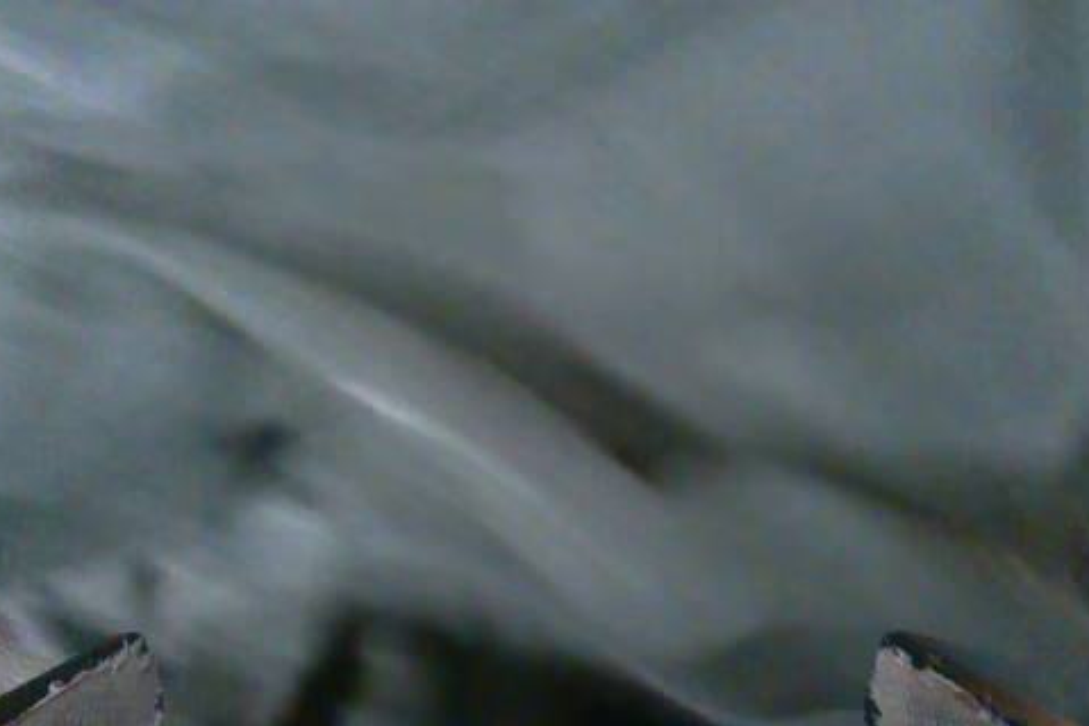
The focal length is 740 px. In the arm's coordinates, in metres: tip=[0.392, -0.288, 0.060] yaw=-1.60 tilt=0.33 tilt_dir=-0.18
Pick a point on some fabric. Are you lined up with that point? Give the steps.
Fabric: at (526, 326)
Spot straight below the gripper: (499, 521)
Gap right in the image: about 0.005 m
Gap up in the image: about 0.043 m
Image right, in the arm's axes = (cos(yaw), sin(yaw)) = (cos(-1.60), sin(-1.60)) = (-0.029, -1.000)
Image up, in the arm's axes = (-sin(yaw), cos(yaw)) = (1.000, -0.029)
Move = gap right * image right + gap up * image up = 0.005 * (-0.029, -1.000) + 0.043 * (1.000, -0.029) = (0.043, -0.006) m
New position = tip + move = (0.392, -0.288) + (0.043, -0.006) = (0.435, -0.294) m
Distance to move = sqrt(0.043^2 + (-0.006)^2) = 0.043 m
Lined up (within 0.02 m)? 0.043 >= 0.02, so no
